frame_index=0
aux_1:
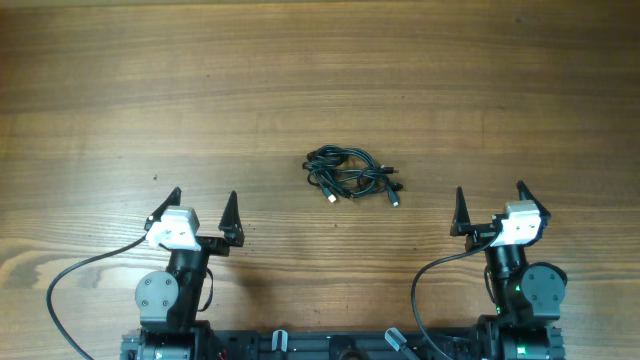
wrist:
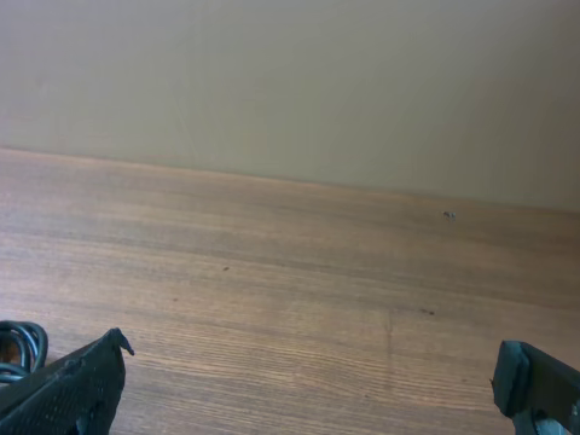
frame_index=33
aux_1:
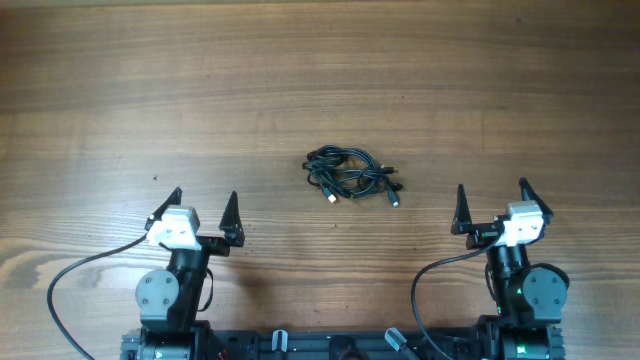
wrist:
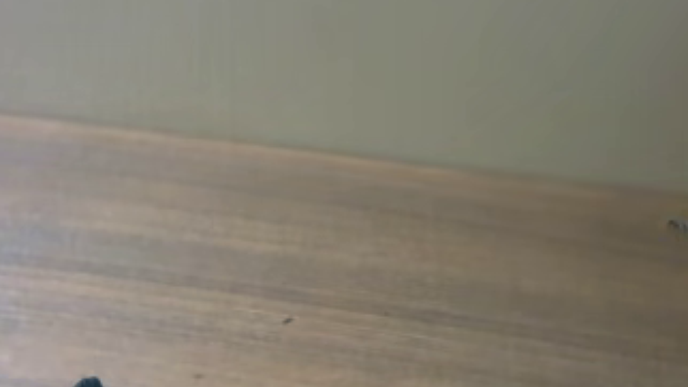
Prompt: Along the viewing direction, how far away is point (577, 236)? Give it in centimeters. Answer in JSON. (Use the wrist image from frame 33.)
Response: {"estimate_cm": 52.5}

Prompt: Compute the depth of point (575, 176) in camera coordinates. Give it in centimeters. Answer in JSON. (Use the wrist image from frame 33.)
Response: {"estimate_cm": 61.8}

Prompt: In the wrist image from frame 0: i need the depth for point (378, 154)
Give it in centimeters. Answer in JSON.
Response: {"estimate_cm": 60.1}

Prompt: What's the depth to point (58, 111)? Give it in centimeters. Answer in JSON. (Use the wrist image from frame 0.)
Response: {"estimate_cm": 63.5}

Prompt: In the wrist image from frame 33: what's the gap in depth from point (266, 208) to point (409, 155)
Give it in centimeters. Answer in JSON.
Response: {"estimate_cm": 9.1}

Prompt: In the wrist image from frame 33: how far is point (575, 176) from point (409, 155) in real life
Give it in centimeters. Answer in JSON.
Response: {"estimate_cm": 15.6}

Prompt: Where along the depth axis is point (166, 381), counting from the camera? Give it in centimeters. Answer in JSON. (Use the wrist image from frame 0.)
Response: {"estimate_cm": 29.3}

